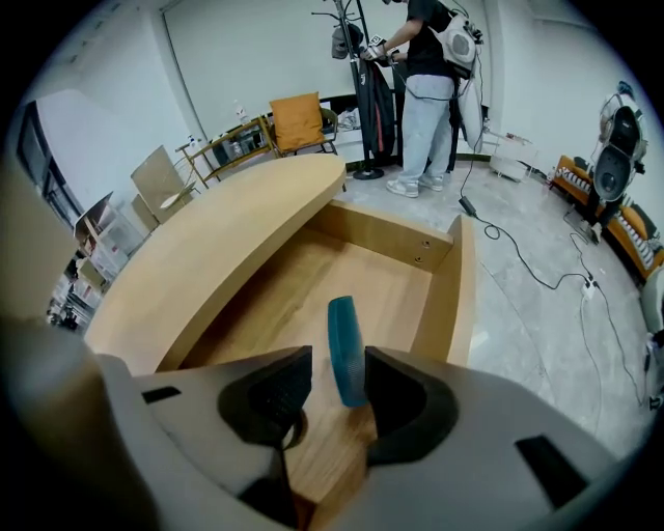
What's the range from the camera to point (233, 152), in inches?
52.1 in.
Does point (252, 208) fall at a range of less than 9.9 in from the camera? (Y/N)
Y.
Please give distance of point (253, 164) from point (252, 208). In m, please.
1.544 m.
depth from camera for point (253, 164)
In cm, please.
121.4 cm.
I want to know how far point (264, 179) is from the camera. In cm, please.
24.3 cm.
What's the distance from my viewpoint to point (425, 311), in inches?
6.3 in.
